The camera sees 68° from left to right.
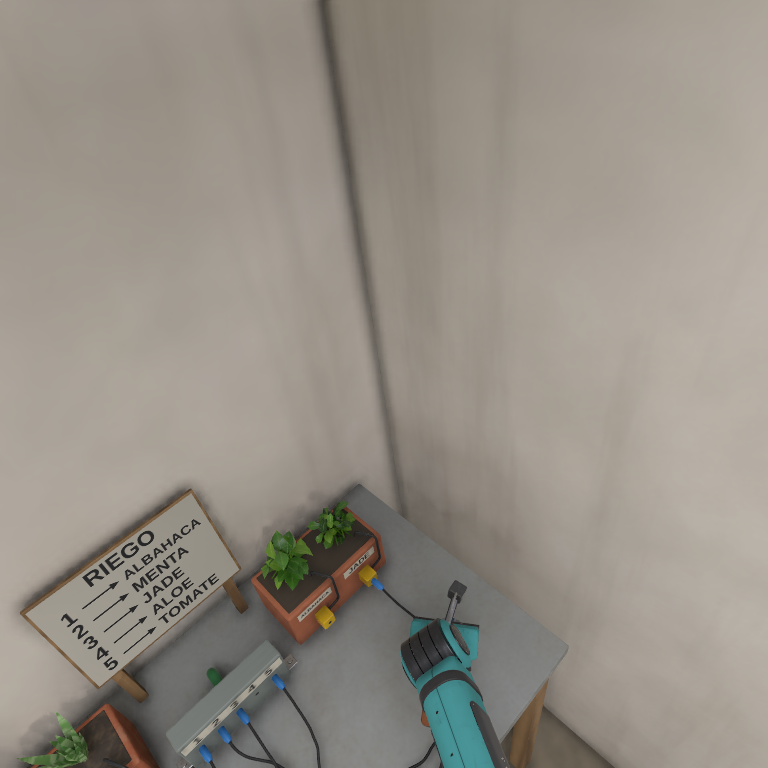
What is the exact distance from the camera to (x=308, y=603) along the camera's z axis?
3.642ft

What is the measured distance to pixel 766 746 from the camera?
104.2 cm

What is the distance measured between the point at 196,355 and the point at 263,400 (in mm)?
188

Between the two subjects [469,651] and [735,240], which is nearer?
[735,240]

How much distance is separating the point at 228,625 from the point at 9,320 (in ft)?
2.57

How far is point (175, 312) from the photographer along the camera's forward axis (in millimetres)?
876

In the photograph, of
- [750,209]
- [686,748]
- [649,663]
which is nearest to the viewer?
[750,209]

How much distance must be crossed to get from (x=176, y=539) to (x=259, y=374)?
33.2cm

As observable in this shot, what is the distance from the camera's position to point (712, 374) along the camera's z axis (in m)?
0.70

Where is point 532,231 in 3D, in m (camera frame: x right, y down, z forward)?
(0.203, -0.208, 0.782)

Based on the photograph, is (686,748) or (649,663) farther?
(686,748)

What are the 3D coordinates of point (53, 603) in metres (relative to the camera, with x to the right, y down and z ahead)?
(-0.528, 0.350, 0.915)

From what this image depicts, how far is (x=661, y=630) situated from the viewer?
1078 mm

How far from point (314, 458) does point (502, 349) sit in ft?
1.73

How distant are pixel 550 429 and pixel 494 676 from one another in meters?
0.49

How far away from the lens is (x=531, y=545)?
1.25m

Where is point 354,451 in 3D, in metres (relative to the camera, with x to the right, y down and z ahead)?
(-0.071, 0.163, 1.382)

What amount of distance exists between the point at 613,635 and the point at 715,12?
3.710 ft

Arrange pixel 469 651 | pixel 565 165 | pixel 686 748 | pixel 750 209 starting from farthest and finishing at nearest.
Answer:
pixel 686 748
pixel 469 651
pixel 565 165
pixel 750 209

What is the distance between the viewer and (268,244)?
94.4 cm

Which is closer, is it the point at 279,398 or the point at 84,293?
the point at 84,293

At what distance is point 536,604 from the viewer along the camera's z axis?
139.3cm

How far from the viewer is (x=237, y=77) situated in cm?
78.7
